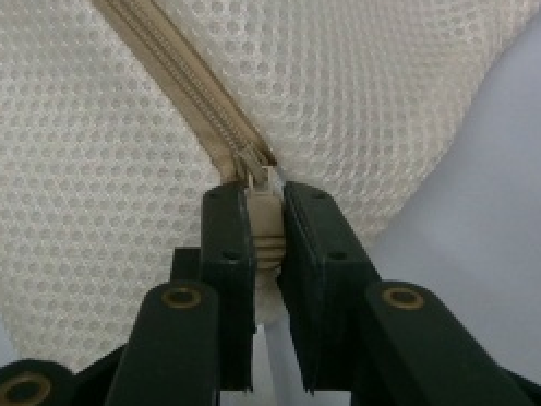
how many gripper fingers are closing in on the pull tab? two
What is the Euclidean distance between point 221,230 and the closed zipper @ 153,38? Around 4.7 cm, point to point.
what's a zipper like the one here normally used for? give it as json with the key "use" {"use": "opening and closing a fabric item such as a bag"}
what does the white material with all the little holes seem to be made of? mesh fabric
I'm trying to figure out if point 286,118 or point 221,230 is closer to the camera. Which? Point 221,230 is closest.
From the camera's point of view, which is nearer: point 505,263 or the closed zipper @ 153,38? Going with the closed zipper @ 153,38.
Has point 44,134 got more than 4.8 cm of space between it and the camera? yes
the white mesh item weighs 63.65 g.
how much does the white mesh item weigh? the white mesh item weighs 63.65 g.
